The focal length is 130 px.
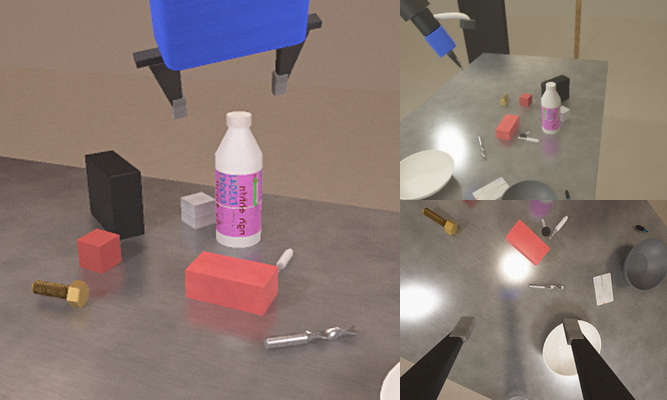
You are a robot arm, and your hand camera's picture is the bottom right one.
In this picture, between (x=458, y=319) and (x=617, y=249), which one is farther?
(x=617, y=249)

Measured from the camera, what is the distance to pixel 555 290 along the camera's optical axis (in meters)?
0.36

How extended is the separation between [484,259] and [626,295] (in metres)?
0.42

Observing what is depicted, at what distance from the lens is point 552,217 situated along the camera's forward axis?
322 millimetres

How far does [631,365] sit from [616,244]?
40.9cm

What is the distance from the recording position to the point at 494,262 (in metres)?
0.32

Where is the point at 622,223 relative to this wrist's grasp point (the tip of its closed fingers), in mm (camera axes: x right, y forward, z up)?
(253, 249, 223)

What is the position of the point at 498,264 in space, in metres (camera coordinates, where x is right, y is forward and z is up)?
(-0.086, 0.323, 0.087)

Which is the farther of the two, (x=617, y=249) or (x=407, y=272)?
(x=617, y=249)

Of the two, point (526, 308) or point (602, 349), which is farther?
point (602, 349)

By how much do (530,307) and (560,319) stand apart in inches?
3.76

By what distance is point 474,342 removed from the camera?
0.35 metres

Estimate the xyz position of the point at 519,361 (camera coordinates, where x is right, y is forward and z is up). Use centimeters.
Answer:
(-4.2, 38.2, -18.0)

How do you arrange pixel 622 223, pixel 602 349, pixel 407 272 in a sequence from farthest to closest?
pixel 602 349, pixel 622 223, pixel 407 272

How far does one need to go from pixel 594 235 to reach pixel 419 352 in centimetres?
54.5

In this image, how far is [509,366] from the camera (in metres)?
0.38

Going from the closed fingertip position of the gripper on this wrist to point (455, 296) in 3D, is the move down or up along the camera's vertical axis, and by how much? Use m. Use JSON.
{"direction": "up", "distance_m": 0.026}

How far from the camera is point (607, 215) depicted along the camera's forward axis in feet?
1.12

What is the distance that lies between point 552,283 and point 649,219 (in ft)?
1.06

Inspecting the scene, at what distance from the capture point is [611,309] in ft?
1.31

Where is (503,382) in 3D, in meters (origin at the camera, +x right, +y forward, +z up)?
(-0.088, 0.387, -0.245)

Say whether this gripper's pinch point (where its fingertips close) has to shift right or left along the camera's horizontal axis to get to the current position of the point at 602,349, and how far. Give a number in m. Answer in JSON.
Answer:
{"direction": "right", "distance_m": 0.235}

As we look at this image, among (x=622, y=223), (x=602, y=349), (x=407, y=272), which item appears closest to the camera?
(x=407, y=272)

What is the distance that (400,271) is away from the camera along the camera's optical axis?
29.3 centimetres

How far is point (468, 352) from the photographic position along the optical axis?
353 millimetres

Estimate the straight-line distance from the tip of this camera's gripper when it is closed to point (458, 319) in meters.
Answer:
0.29

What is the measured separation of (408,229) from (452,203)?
110mm
